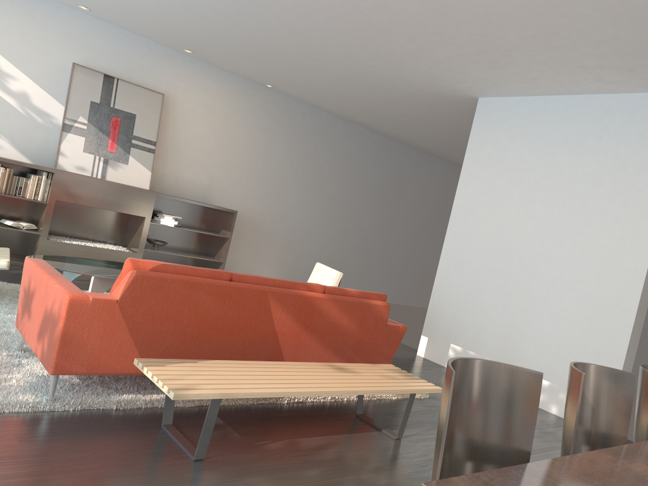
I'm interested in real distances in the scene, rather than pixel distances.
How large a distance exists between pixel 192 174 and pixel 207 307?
5.33 meters

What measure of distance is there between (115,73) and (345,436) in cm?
589

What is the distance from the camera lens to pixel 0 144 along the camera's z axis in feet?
22.0

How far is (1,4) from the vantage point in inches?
255

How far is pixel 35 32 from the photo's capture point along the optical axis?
265 inches

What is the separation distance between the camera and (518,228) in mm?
5985

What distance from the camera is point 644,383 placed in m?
2.51

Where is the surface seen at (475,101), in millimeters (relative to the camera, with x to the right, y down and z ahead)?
(1848, -1665, 6843)

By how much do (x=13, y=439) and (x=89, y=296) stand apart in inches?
28.7

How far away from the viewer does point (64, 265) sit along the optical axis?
4.52m

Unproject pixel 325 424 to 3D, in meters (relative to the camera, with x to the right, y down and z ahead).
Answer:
(0.01, 1.21, 3.65)

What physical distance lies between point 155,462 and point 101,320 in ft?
2.57

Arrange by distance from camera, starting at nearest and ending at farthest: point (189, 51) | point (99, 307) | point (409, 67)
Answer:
point (99, 307) < point (409, 67) < point (189, 51)

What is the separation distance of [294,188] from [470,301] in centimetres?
415

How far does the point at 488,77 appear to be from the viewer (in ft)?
19.2

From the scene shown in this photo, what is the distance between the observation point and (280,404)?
3.83 m

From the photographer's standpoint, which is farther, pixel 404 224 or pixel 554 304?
pixel 404 224

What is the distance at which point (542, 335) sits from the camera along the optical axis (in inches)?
221

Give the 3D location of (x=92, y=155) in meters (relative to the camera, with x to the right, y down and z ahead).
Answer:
(-2.91, -1.04, 7.06)

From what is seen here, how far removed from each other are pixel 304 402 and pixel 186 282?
1.40m

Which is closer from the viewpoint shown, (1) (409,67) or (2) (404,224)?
(1) (409,67)

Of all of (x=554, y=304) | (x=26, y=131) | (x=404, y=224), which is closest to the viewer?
(x=554, y=304)

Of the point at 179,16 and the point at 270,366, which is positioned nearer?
the point at 270,366
